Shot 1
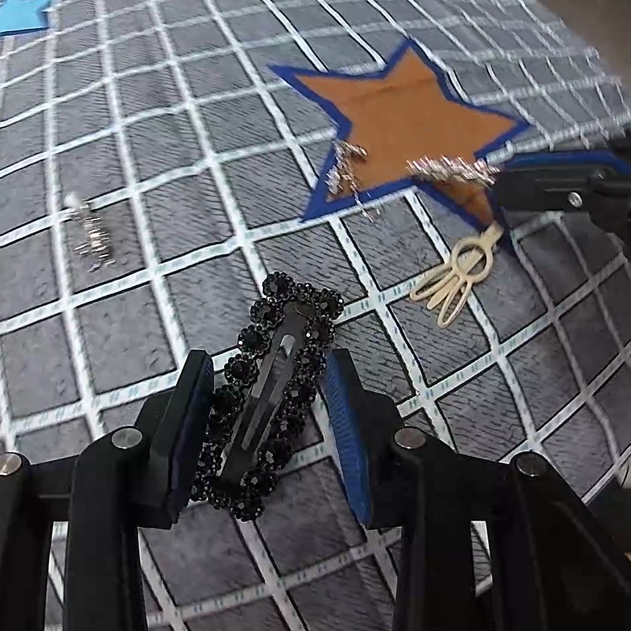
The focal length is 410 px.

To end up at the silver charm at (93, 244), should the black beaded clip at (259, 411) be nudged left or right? Left
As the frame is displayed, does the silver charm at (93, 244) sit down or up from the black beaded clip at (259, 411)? Up
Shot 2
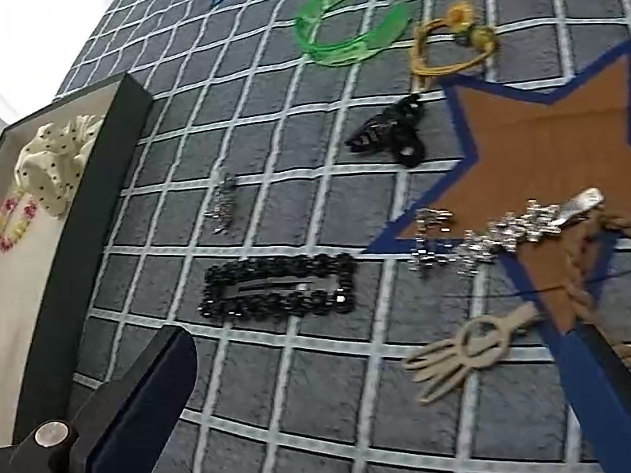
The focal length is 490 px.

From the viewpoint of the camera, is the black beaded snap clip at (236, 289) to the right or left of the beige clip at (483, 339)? Left
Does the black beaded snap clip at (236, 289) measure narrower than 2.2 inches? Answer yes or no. Yes
